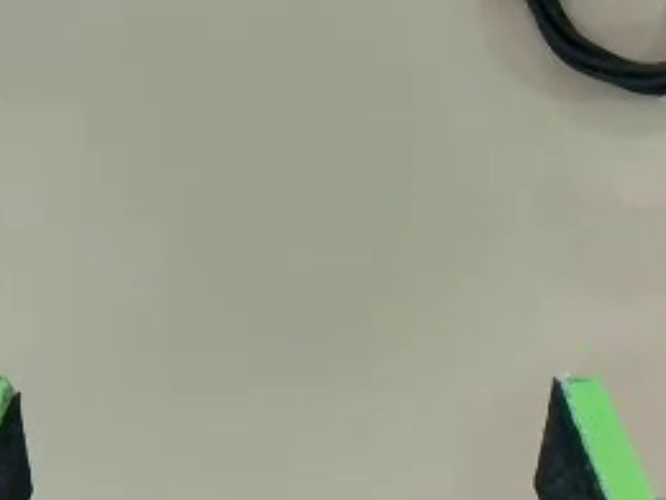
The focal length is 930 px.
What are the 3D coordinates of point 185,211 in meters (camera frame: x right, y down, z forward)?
(-0.069, -0.018, 0.432)

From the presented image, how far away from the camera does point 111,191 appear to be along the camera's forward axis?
43.3 cm

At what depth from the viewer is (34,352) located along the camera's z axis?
1.428 ft

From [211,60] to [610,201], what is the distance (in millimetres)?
201

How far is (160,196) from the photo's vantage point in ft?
1.418

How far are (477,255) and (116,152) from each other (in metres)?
0.177

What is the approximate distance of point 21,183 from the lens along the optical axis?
1.422ft

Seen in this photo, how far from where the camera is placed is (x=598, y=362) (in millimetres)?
430

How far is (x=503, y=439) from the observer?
1.417ft

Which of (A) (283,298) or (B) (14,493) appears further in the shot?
(A) (283,298)

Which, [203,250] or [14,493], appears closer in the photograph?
[14,493]

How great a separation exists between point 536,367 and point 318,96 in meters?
0.163

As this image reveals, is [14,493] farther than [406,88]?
No

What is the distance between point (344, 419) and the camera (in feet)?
1.420

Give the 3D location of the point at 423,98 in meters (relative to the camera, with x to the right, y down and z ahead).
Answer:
(0.043, -0.070, 0.429)

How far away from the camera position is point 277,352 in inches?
17.03

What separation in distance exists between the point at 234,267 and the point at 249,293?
14mm

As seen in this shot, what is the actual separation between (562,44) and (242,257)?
17.7 centimetres

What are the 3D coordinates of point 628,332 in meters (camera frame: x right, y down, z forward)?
(0.141, 0.040, 0.430)

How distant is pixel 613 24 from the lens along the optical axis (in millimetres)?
427

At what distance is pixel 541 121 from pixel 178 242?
0.180 meters
